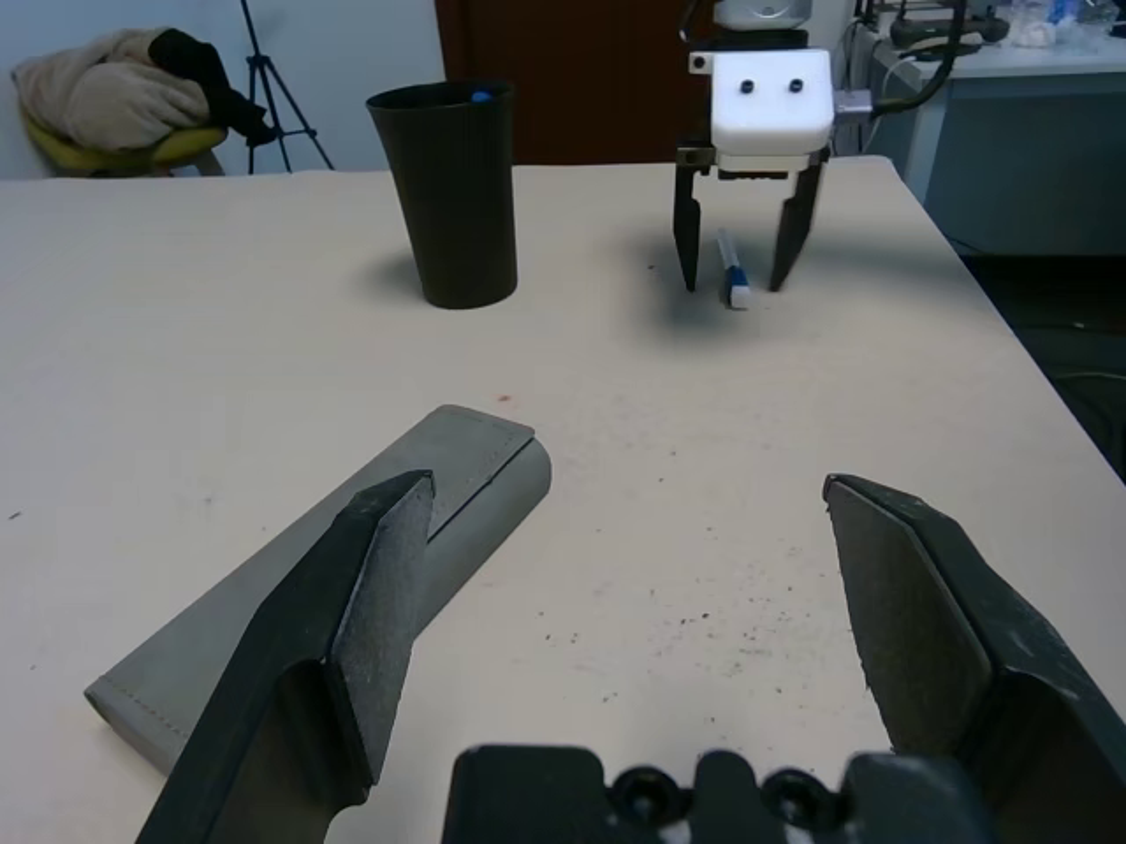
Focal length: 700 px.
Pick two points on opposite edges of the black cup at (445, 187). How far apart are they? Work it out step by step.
True span ~ 13.2 cm
Edge pixels: (438, 83), (455, 307)
Span in pixels = sqrt((455 - 438)**2 + (307 - 83)**2) = 225 px
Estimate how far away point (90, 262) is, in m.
0.543
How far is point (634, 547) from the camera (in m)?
0.241
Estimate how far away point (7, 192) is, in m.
0.761
